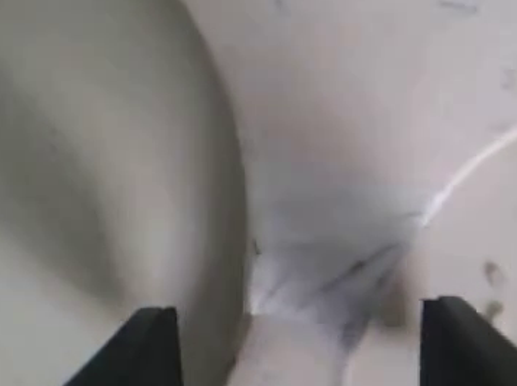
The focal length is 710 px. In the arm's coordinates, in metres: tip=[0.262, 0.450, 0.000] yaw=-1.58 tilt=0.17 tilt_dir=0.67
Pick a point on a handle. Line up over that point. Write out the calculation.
Handle: pixel (306, 201)
Spot straight below the gripper: (298, 351)
Offset right in the picture ≈ 0.001 m
Offset up in the picture ≈ 0.026 m
Picture right, in the arm's axes = (cos(yaw), sin(yaw)) = (cos(-1.58), sin(-1.58)) = (-0.009, -1.000)
Picture up, in the arm's axes = (-sin(yaw), cos(yaw)) = (1.000, -0.009)
Move = offset right × picture right + offset up × picture up = 0.001 × (-0.009, -1.000) + 0.026 × (1.000, -0.009) = (0.026, -0.001) m
Target = tip + move = (0.262, 0.450) + (0.026, -0.001) = (0.288, 0.449) m
Distance to move = √(0.026² + (-0.001)²) = 0.026 m
Already lined up (within 0.02 m)? 0.026 ≥ 0.02, so no
